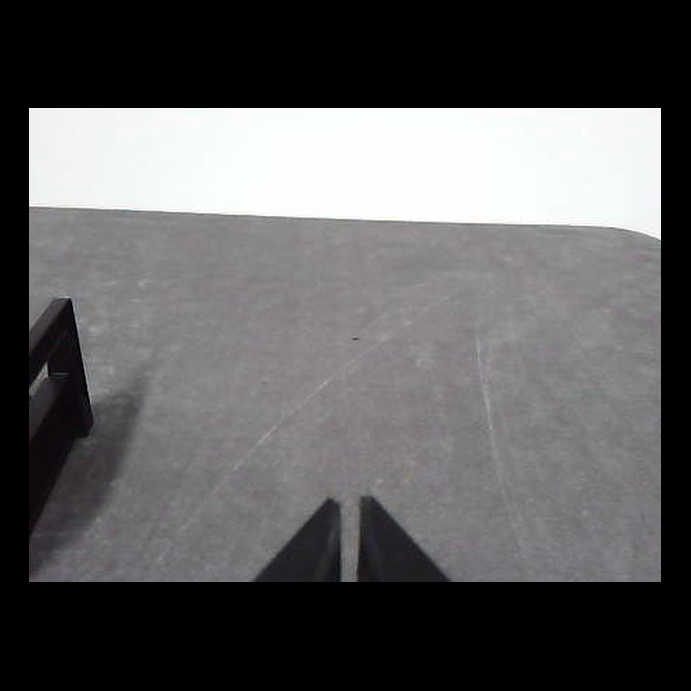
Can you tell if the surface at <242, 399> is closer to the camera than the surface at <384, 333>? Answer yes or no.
Yes.
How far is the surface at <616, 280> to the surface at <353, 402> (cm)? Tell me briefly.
~35.5 cm
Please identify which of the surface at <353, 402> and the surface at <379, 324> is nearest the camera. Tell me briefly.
The surface at <353, 402>.
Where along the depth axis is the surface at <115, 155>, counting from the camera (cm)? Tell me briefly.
The depth is 67.7 cm.
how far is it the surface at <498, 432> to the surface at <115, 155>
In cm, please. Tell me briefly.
The distance is about 51.9 cm.
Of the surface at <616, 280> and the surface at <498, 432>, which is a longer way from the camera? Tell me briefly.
The surface at <616, 280> is the more distant one.
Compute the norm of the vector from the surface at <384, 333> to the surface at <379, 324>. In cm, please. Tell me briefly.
Around 1.4 cm, point to point.
